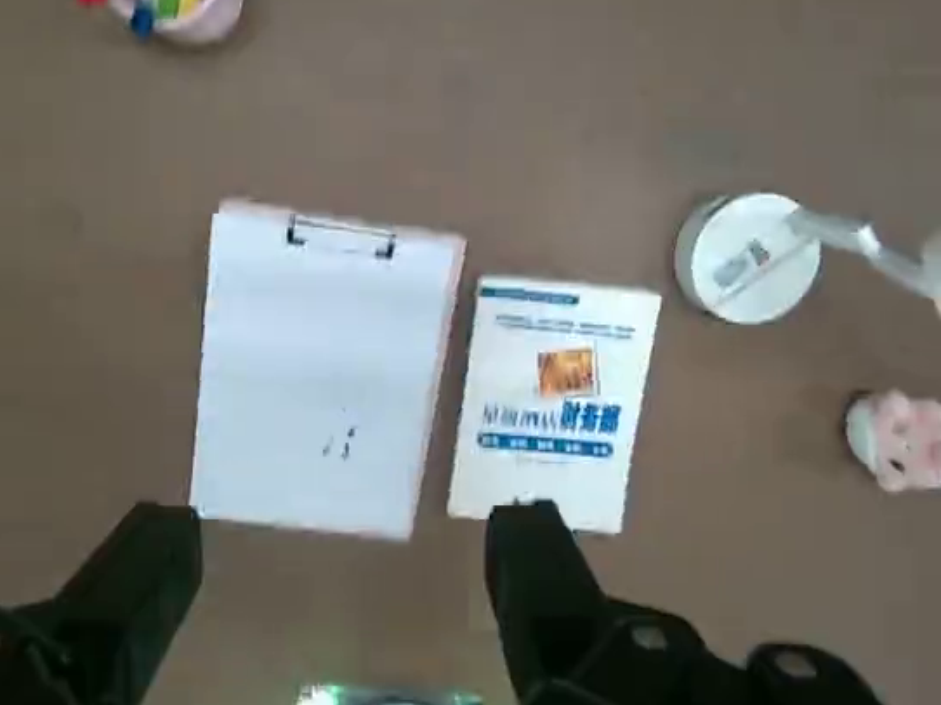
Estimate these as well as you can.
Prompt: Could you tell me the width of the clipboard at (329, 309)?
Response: Best guess: 22.2cm.

